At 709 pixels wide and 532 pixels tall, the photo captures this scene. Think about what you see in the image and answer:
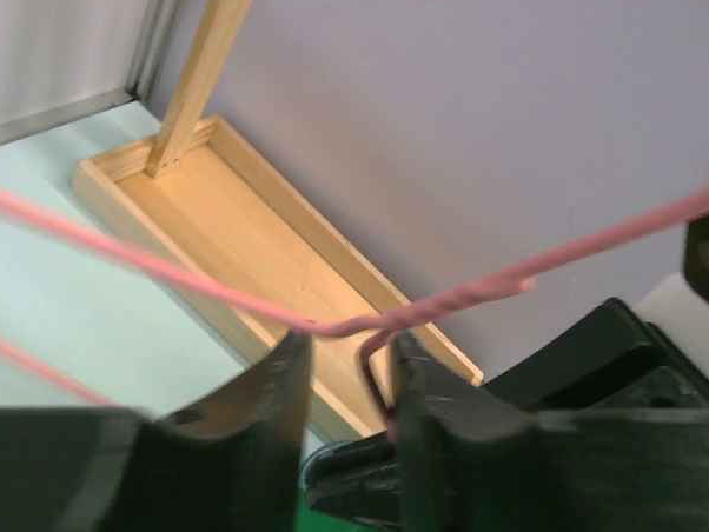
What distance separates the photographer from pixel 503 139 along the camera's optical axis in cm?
56.3

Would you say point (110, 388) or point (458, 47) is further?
point (458, 47)

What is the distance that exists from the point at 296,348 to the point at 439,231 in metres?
0.57

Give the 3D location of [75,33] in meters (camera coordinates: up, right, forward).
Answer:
(0.283, -0.339, 0.561)

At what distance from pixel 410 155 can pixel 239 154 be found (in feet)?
0.86

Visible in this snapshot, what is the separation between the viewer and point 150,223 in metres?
0.53

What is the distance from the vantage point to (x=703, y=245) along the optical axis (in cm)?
15.1

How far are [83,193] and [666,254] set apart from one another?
70.1 cm

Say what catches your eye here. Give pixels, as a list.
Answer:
- hanger [468, 293]

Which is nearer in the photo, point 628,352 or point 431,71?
point 628,352

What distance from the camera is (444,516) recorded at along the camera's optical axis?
0.06m

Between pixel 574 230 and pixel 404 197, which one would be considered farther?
pixel 404 197

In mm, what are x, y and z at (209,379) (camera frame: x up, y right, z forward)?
(-129, -165, 519)

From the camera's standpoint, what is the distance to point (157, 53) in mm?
684

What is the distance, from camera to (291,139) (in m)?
0.68

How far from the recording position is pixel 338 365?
625mm

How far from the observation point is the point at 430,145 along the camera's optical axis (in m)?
0.60
